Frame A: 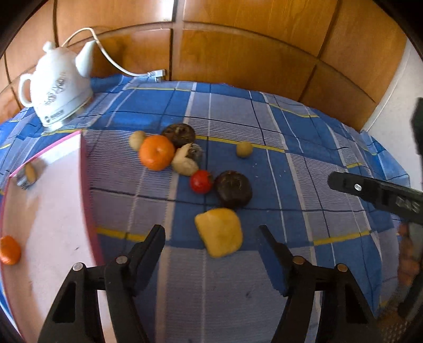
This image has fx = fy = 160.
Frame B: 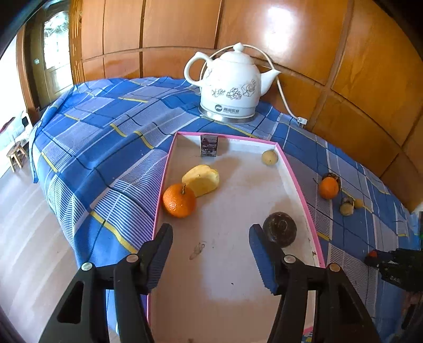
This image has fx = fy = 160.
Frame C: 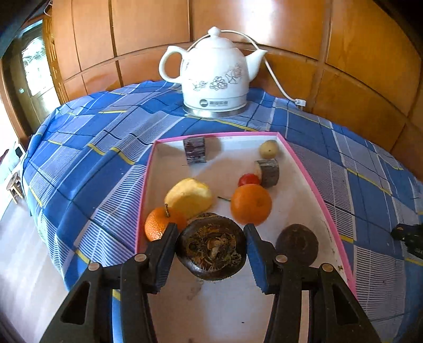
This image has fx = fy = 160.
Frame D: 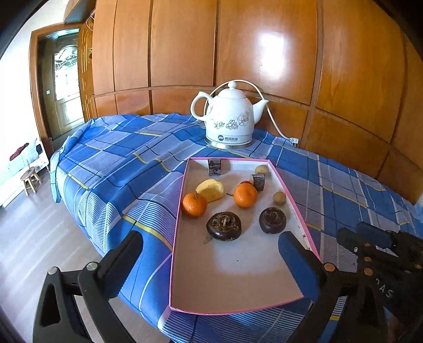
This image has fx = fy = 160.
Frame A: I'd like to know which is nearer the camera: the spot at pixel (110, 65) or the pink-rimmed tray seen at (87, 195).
The pink-rimmed tray seen at (87, 195) is nearer the lens.
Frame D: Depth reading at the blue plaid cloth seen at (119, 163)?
It's roughly 36.3 centimetres from the lens.
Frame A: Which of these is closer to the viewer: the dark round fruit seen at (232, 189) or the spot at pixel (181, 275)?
It looks like the spot at pixel (181, 275) is nearer.
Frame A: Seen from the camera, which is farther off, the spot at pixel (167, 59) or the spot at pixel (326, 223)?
The spot at pixel (167, 59), I'd say.
